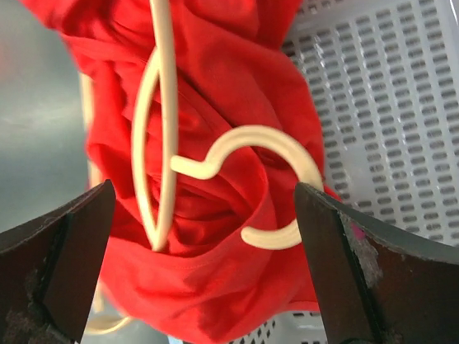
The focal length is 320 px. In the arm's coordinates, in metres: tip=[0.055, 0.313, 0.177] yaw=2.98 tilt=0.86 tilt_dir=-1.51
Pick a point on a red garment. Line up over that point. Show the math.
Red garment: at (212, 288)
Spot straight below the gripper: (229, 175)
Gap right in the picture ≈ -0.012 m
Gap up in the picture ≈ -0.076 m
Picture right, in the arm's axes = (cos(yaw), sin(yaw)) = (cos(2.98), sin(2.98)) = (-0.987, 0.161)
Picture up, in the arm's axes = (-sin(yaw), cos(yaw)) = (-0.161, -0.987)
Move = gap right * picture right + gap up * picture up = -0.012 * (-0.987, 0.161) + (-0.076) * (-0.161, -0.987) = (0.024, 0.073) m
New position = tip + move = (0.055, 0.313) + (0.024, 0.073) = (0.079, 0.386) m
Distance to move = sqrt(0.024^2 + 0.073^2) = 0.077 m
Lined up to begin with (within 0.02 m)? 0.077 >= 0.02, so no
